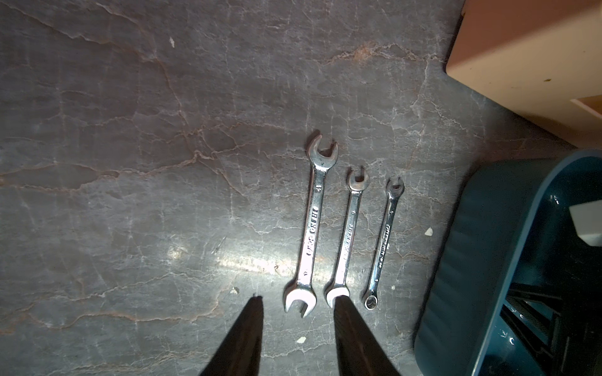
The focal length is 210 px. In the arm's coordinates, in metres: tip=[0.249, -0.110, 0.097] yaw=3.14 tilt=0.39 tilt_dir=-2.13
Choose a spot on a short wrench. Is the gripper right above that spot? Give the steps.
Short wrench: pixel (337, 289)
Spot straight below the gripper: (277, 234)
Offset right in the image ≈ 0.055 m
Offset up in the image ≈ -0.054 m
Image right, in the arm's axes = (cos(yaw), sin(yaw)) = (cos(3.14), sin(3.14)) = (-1.000, 0.002)
Image up, in the arm's axes = (-sin(yaw), cos(yaw)) = (-0.002, -1.000)
Move = offset right · image right + offset up · image up = 0.055 · (-1.000, 0.002) + (-0.054) · (-0.002, -1.000) = (-0.055, 0.054) m
Goal = tip + move = (0.249, -0.110) + (-0.055, 0.054) = (0.194, -0.056) m
Distance to move = √((-0.055)² + 0.054²) = 0.077 m
Lined up (within 0.02 m)? 0.077 ≥ 0.02, so no
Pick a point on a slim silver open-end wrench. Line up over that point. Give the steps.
Slim silver open-end wrench: pixel (299, 291)
Spot straight below the gripper: (277, 234)
Offset right in the image ≈ 0.019 m
Offset up in the image ≈ -0.052 m
Image right, in the arm's axes = (cos(yaw), sin(yaw)) = (cos(3.14), sin(3.14)) = (-1.000, 0.002)
Image up, in the arm's axes = (-sin(yaw), cos(yaw)) = (-0.002, -1.000)
Move = offset right · image right + offset up · image up = 0.019 · (-1.000, 0.002) + (-0.052) · (-0.002, -1.000) = (-0.019, 0.052) m
Goal = tip + move = (0.249, -0.110) + (-0.019, 0.052) = (0.230, -0.058) m
Distance to move = √((-0.019)² + 0.052²) = 0.055 m
Already lined up (within 0.02 m)? 0.055 ≥ 0.02, so no
